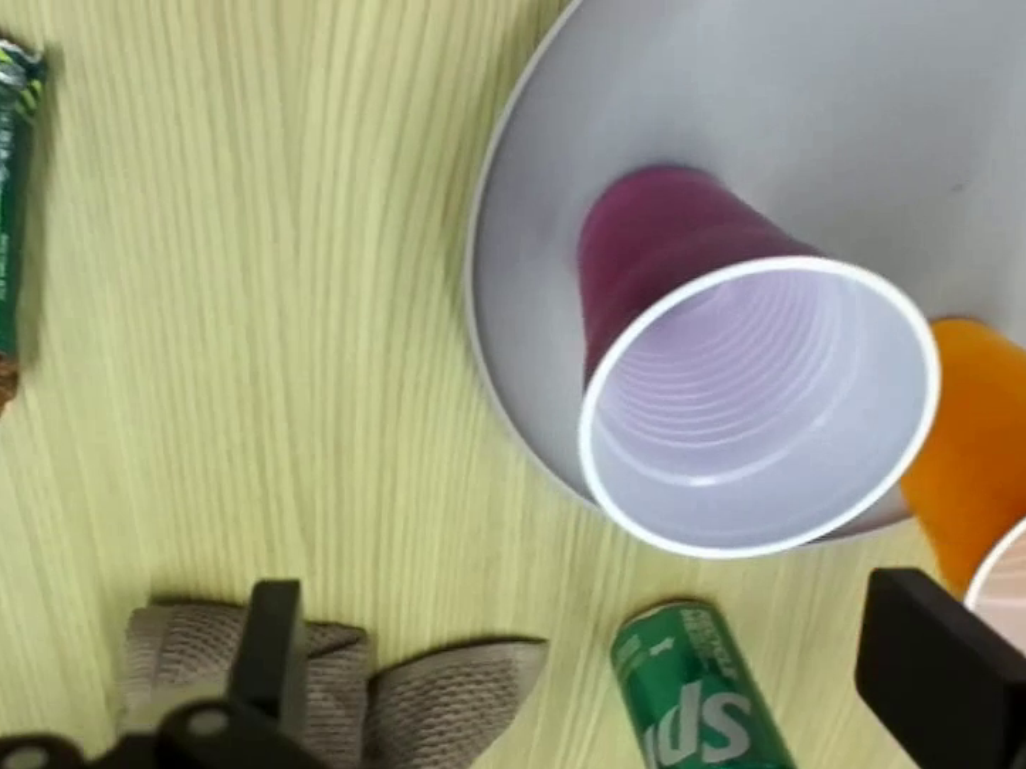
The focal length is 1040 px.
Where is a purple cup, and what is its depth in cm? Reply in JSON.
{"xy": [759, 373], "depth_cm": 33.7}
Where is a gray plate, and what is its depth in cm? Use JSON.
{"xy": [986, 144], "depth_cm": 35.1}
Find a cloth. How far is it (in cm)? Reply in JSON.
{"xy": [407, 721], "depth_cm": 47.4}
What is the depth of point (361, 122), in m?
0.341
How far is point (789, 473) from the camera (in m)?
0.309
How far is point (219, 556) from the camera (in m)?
0.446
